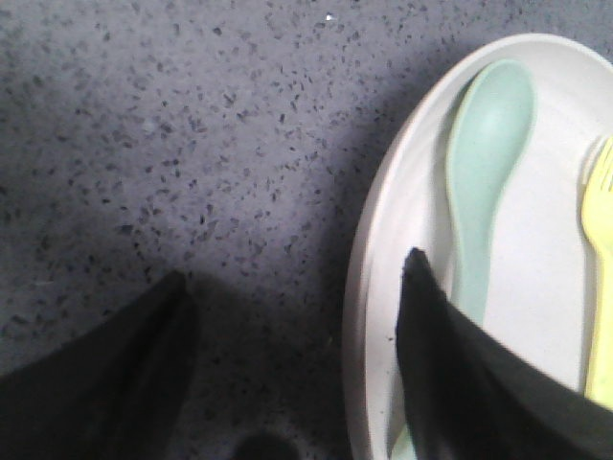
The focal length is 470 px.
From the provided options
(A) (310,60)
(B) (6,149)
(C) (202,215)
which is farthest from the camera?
(A) (310,60)

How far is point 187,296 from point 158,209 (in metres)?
0.032

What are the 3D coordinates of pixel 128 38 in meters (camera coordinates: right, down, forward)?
(-0.050, -0.047, 0.132)

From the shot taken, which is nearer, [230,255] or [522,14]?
[230,255]

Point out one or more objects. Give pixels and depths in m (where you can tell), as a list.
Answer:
- counter (172, 145): 0.135 m
- spoon (484, 182): 0.179 m
- plate (369, 287)

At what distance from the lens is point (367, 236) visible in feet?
0.439

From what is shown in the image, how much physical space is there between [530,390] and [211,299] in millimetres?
89

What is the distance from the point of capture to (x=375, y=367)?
155 millimetres

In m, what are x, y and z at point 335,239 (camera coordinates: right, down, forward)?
(0.010, 0.010, 0.161)

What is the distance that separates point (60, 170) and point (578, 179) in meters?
0.224

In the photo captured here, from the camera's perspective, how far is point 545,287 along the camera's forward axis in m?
0.215

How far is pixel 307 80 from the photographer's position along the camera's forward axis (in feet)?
0.532

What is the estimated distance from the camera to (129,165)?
12.8cm

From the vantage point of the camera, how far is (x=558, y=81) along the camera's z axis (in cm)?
20.4

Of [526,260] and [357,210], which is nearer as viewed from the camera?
[357,210]

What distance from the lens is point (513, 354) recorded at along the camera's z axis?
0.083m

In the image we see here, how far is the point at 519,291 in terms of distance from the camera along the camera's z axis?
0.674 feet

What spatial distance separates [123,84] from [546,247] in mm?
190
